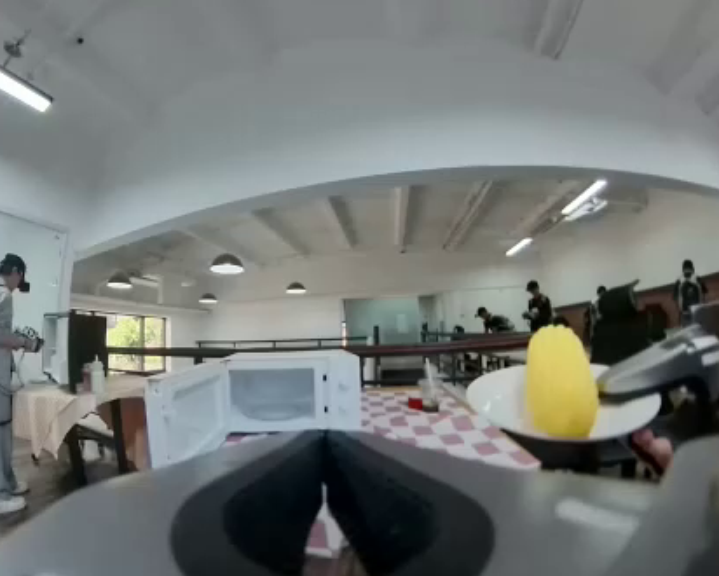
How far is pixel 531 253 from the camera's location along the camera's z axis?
17.951 feet

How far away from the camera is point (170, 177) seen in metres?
2.009

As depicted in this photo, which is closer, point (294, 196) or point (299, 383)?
point (299, 383)

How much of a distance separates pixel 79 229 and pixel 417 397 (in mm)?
3868

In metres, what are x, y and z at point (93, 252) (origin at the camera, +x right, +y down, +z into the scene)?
(-3.136, -0.484, 2.188)

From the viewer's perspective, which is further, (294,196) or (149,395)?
(294,196)

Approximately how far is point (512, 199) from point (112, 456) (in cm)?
646.2

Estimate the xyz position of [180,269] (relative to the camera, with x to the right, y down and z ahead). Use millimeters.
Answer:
(-3902, -447, 4963)

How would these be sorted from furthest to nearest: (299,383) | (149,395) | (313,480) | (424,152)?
(424,152)
(299,383)
(149,395)
(313,480)

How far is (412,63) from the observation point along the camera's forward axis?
182.0 cm

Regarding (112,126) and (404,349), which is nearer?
(404,349)

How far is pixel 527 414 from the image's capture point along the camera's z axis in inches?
6.67

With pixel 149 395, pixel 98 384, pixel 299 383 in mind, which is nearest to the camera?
pixel 149 395

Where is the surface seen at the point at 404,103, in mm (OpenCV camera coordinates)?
(376, -1395, 1811)

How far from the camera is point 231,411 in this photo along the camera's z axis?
2.438ft

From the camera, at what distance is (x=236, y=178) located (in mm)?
1906

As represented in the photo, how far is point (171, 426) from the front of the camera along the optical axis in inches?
15.78

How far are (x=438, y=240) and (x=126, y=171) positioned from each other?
5.552m

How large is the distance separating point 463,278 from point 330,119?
4.541 metres

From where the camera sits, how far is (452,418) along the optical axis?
0.879m

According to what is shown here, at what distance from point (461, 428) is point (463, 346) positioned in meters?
0.709

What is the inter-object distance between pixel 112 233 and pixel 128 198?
422 mm

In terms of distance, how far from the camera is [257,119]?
1941mm
